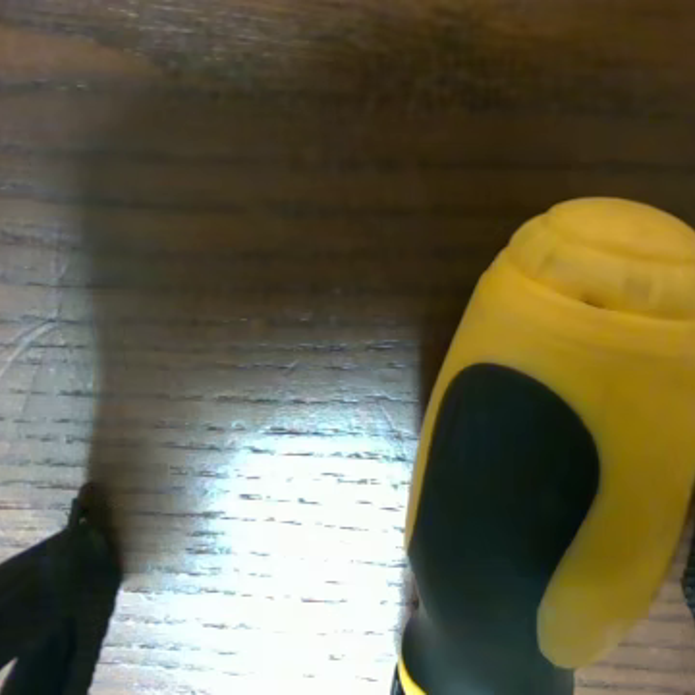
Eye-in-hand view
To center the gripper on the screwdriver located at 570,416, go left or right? Confirmed: right.
